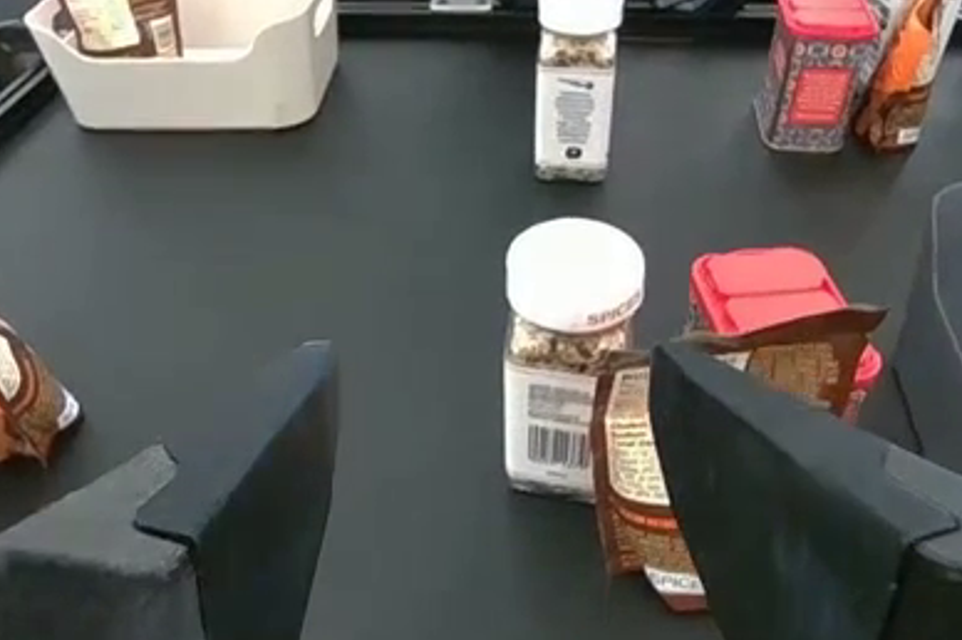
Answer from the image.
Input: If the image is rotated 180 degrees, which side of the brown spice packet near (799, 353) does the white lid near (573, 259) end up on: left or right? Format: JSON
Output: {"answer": "right"}
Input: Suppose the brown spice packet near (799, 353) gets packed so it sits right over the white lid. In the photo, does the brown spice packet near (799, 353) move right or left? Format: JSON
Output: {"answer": "left"}
